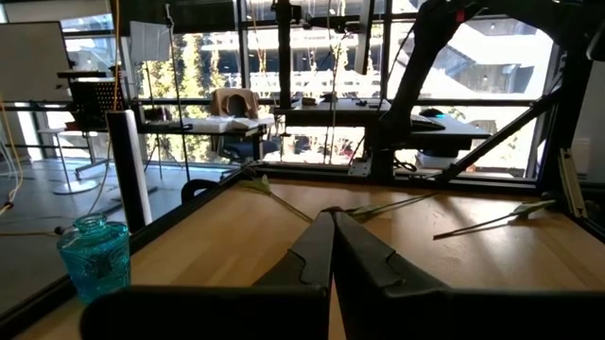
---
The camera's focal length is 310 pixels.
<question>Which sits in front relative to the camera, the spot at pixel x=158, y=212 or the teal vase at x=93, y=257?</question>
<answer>teal vase at x=93, y=257</answer>
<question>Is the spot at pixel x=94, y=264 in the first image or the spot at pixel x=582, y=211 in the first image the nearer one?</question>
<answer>spot at pixel x=94, y=264 in the first image</answer>
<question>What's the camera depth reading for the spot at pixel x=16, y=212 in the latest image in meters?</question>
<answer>2.70</answer>
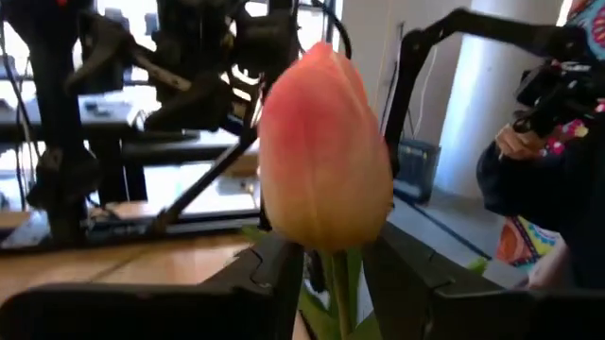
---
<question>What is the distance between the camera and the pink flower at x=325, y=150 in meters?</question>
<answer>0.08</answer>
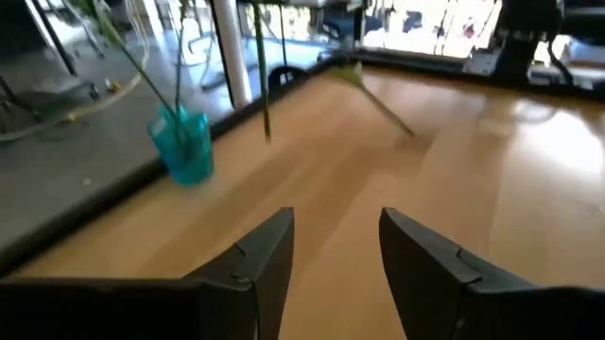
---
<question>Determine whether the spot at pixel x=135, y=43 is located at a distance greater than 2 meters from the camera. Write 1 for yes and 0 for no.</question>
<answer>1</answer>
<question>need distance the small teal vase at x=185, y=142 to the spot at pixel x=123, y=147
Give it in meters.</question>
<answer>2.10</answer>
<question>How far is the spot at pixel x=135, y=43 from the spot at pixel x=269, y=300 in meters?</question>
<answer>4.97</answer>
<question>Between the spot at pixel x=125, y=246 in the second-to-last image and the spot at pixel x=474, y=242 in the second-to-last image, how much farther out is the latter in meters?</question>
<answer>2.15</answer>
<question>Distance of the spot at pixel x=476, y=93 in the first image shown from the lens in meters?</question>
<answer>3.05</answer>
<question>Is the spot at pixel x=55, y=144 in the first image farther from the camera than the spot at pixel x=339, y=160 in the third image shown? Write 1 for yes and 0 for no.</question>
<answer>1</answer>
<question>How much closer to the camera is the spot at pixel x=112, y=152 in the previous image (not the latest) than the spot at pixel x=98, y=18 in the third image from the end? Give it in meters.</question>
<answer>2.56</answer>
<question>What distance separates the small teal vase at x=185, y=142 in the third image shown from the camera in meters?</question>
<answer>0.36</answer>
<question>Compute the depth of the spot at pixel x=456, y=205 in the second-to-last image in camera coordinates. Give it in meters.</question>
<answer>3.43</answer>
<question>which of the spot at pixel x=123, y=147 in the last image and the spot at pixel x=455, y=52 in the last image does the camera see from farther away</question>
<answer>spot at pixel x=123, y=147 in the last image</answer>
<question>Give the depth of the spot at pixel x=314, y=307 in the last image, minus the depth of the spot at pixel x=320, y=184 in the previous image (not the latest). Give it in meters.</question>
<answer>0.18</answer>
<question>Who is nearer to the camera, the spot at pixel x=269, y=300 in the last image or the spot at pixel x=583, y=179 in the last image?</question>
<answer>spot at pixel x=269, y=300 in the last image</answer>
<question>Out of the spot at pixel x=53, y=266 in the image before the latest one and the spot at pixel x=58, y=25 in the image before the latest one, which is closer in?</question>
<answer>spot at pixel x=58, y=25 in the image before the latest one</answer>
